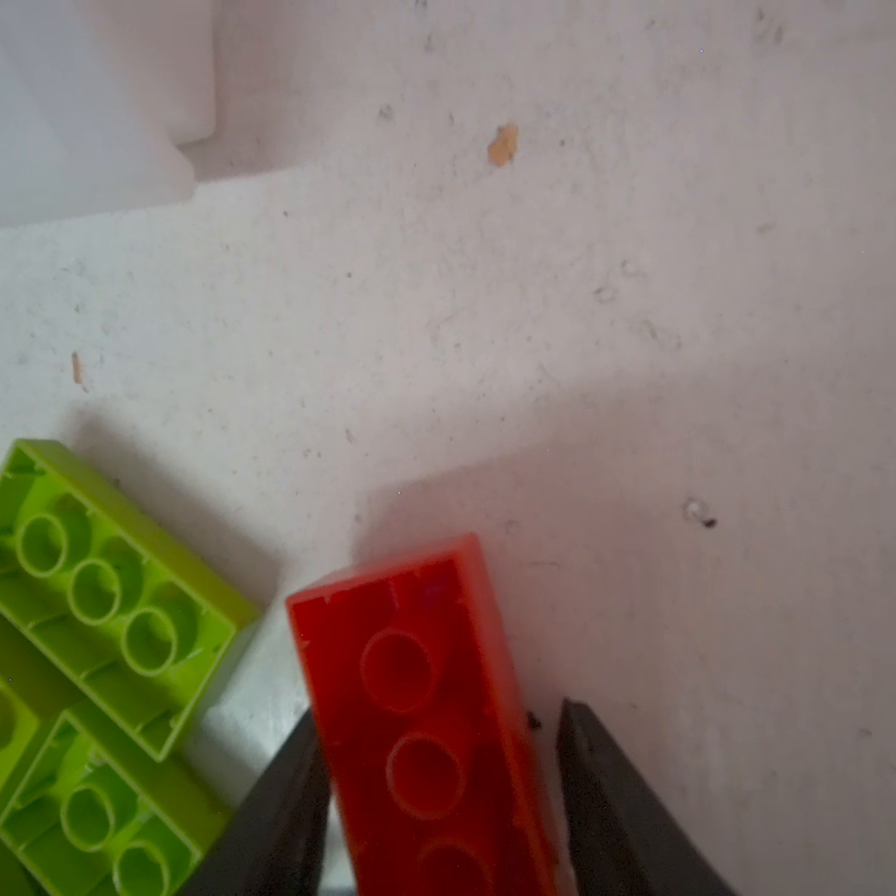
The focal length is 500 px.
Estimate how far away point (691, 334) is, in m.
0.09
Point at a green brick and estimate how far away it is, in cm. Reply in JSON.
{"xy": [113, 823], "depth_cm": 10.5}
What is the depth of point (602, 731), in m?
0.08
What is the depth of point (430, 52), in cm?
10.5
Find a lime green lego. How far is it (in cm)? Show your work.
Pixel: (113, 599)
Opposite edges: (44, 653), (156, 524)
Apparent span = sqrt((156 - 44)^2 + (653 - 524)^2) = 171 px
Real span ≈ 3.5 cm
Distance from the camera = focal length * real span / apparent span = 500 * 3.5 / 171 = 10.2 cm
